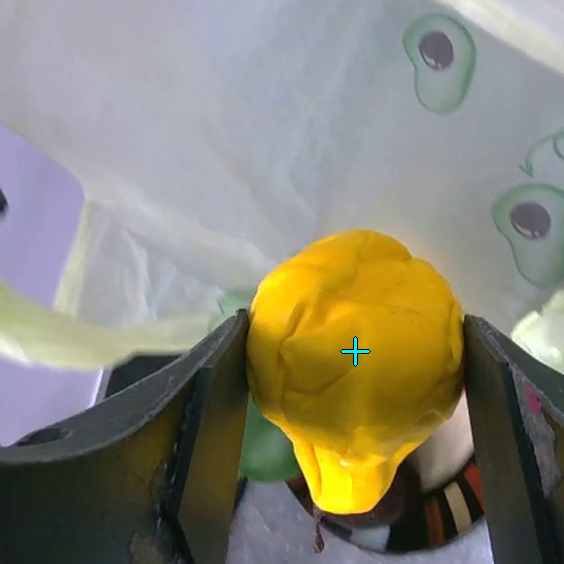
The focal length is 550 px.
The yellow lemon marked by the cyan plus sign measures 5.5 cm across.
